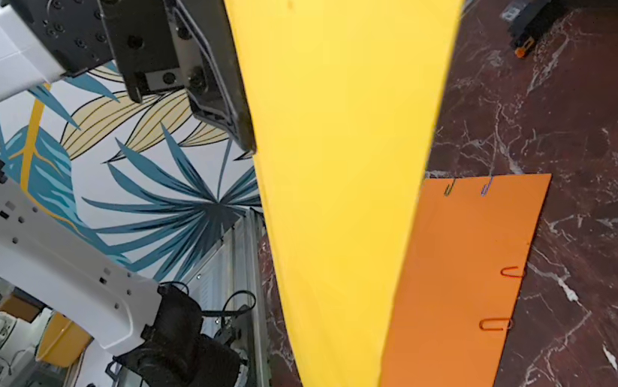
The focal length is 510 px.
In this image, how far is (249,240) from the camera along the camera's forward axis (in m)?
0.826

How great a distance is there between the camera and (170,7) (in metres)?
0.198

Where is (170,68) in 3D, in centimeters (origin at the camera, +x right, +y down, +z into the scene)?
(-6.2, -5.4, 22.8)

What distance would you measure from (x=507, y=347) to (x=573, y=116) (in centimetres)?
20.0

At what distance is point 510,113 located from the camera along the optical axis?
50.6cm

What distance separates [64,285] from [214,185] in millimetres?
403

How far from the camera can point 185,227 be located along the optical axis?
0.902 metres

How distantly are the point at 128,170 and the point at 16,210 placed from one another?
1.216 ft

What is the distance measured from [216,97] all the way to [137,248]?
2.480ft

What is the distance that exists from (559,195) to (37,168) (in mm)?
737

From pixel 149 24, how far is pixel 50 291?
1.147 feet

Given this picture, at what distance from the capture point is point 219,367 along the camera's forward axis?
0.590m

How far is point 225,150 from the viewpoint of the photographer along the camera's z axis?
0.830m

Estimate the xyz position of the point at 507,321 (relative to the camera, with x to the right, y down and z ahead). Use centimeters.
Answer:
(15.4, 9.0, 39.2)

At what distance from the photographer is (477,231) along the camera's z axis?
1.504 ft

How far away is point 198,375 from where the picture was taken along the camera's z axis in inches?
22.70

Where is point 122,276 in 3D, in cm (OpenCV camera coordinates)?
(-18.5, 7.4, 52.3)

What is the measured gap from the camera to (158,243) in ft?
2.983
